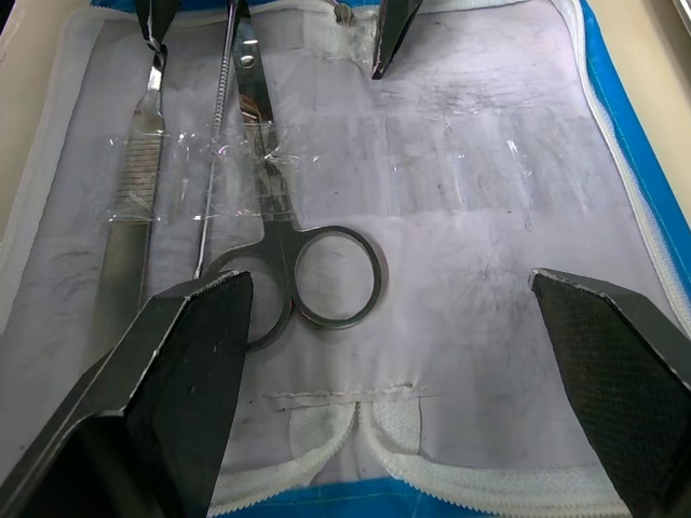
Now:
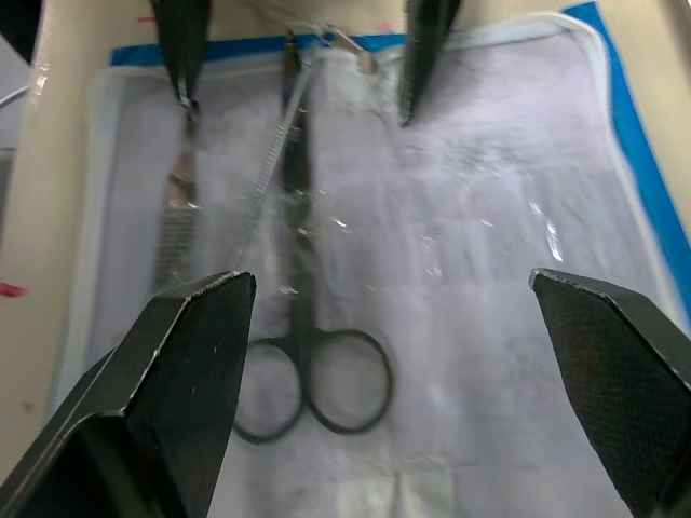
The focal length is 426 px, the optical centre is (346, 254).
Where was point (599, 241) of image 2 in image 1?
[577, 178]
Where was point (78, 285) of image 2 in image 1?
[28, 208]
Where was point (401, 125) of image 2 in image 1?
[377, 74]
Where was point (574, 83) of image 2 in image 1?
[550, 41]
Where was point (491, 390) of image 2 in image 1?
[463, 318]
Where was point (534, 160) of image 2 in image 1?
[510, 104]
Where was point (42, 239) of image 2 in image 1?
out of view
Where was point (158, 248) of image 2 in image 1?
[117, 171]
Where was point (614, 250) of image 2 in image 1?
[593, 187]
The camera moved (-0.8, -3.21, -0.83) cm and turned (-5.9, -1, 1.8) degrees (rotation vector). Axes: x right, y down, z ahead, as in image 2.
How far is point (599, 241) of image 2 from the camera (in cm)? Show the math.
In image 1: (577, 178)
Lens distortion: small
Corrected for the turn = (577, 178) rotated by (5.9, 1, -1.8) degrees = (589, 123)
Parallax in y = 123 - 241 = -118 px
Pixels from centre = 123 - 254 = -131 px
Depth = (focal length * move down - pixels from centre * move ahead) / parallax = (426 * (-3.21) - (-131) * (-0.83)) / (-118) = (-1367.46 - 108.73) / (-118) = -1476.19 / (-118) = 12.5 cm
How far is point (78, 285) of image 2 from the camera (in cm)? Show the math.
In image 1: (28, 208)
Lens distortion: small
Corrected for the turn = (28, 208) rotated by (5.9, 1, -1.8) degrees = (33, 174)
Parallax in y = 174 - 285 = -111 px
Pixels from centre = 174 - 254 = -80 px
Depth = (focal length * move down - pixels from centre * move ahead) / parallax = (426 * (-3.21) - (-80) * (-0.83)) / (-111) = (-1367.46 - 66.4) / (-111) = -1433.86 / (-111) = 12.9 cm
